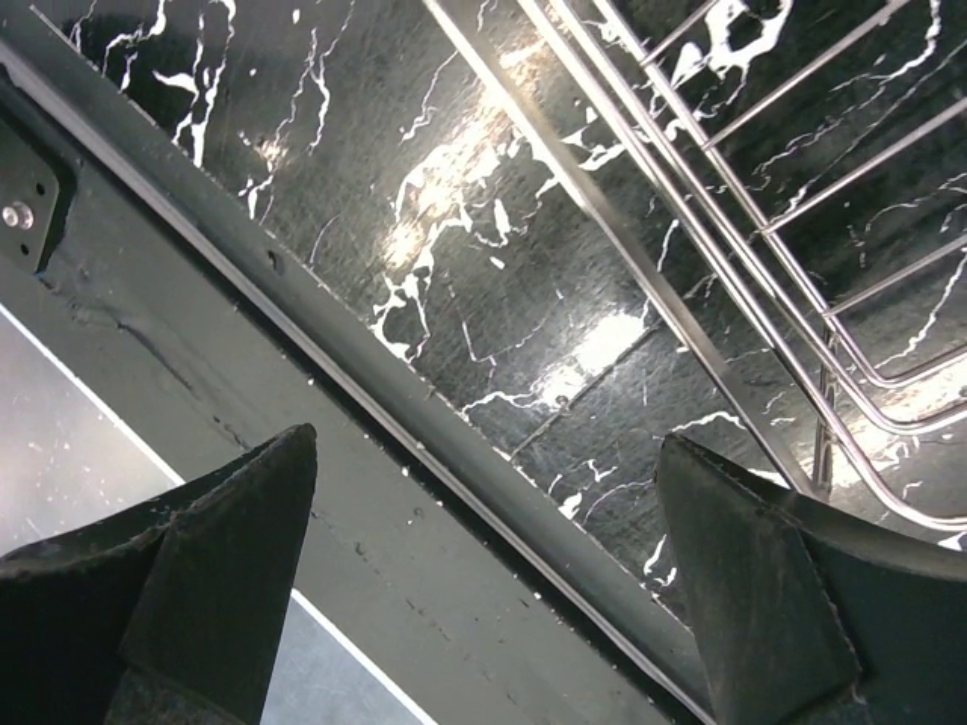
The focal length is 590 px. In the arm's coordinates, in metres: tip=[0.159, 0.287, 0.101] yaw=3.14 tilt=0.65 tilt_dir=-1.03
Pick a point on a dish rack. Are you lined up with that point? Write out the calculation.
Dish rack: pixel (716, 237)
Going straight down, the gripper lands at: (571, 347)
Error right in the image ≈ 0.049 m
Error up in the image ≈ 0.043 m
Image right, in the arm's axes = (cos(yaw), sin(yaw)) = (cos(3.14), sin(3.14)) = (-1.000, 0.002)
Image up, in the arm's axes = (-sin(yaw), cos(yaw)) = (-0.002, -1.000)
Move = error right * image right + error up * image up = 0.049 * (-1.000, 0.002) + 0.043 * (-0.002, -1.000) = (-0.049, -0.043) m
Target = tip + move = (0.159, 0.287) + (-0.049, -0.043) = (0.110, 0.244) m
Distance to move = sqrt((-0.049)^2 + (-0.043)^2) = 0.065 m
Lined up (within 0.02 m)? 0.065 >= 0.02, so no
